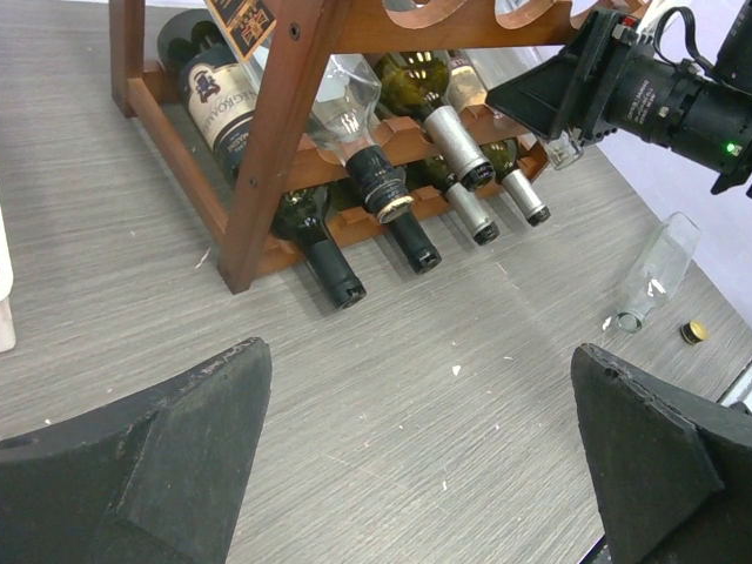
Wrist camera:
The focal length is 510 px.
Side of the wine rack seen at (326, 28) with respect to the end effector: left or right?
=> left
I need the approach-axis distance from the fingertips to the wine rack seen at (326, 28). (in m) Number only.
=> 0.167
